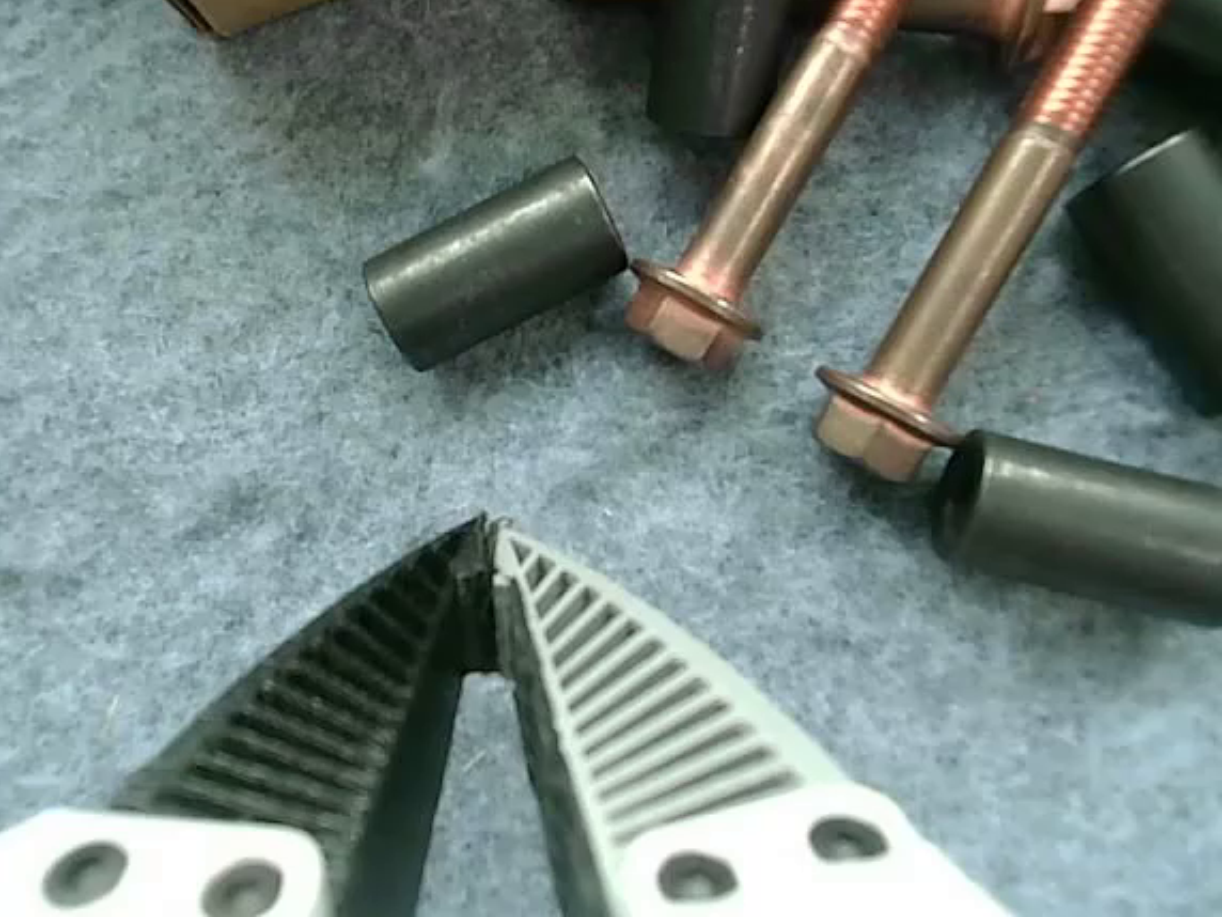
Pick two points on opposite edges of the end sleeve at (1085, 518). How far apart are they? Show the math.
True size ≈ 1.7 cm
Opposite edges: (1068, 592), (1100, 459)
Size in the image = √((1100 − 1068)² + (592 − 459)²) = 137 px
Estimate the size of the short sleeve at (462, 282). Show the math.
True size ≈ 3.4 cm
Opposite edges: (384, 323), (608, 208)
Size in the image = √((608 − 384)² + (323 − 208)²) = 252 px
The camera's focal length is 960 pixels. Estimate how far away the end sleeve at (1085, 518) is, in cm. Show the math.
Depth = focal length × true size ÷ size in the image = 960 × 1.7 ÷ 137 = 11.9 cm
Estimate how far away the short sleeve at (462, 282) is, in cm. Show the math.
Depth = focal length × true size ÷ size in the image = 960 × 3.4 ÷ 252 = 13.0 cm
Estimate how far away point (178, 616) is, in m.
0.145
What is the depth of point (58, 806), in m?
0.143
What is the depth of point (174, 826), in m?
0.074
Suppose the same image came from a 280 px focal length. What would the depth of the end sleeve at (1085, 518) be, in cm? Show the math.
Depth = focal length × true size ÷ size in the image = 280 × 1.7 ÷ 137 = 3.5 cm
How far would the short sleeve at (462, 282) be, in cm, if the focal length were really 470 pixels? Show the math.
Depth = focal length × true size ÷ size in the image = 470 × 3.4 ÷ 252 = 6.3 cm
